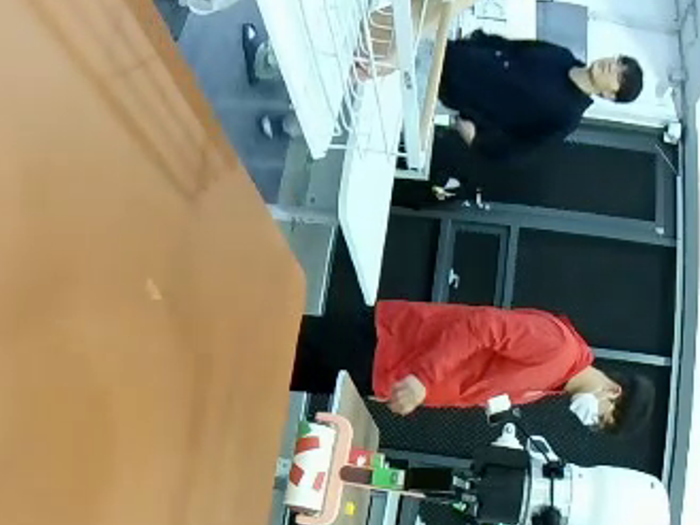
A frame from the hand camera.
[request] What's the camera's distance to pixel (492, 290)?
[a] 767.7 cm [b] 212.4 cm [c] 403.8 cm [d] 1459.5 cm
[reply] c
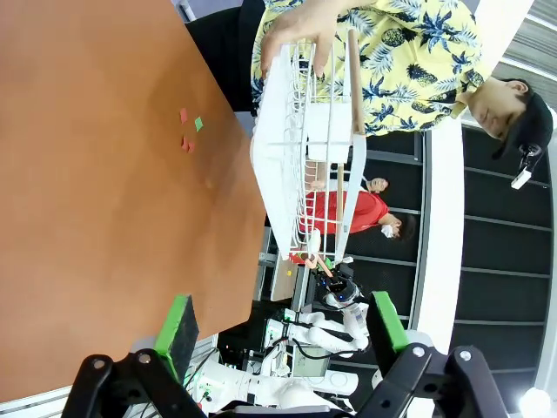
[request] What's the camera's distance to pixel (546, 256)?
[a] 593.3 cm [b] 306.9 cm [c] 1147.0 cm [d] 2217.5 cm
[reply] b
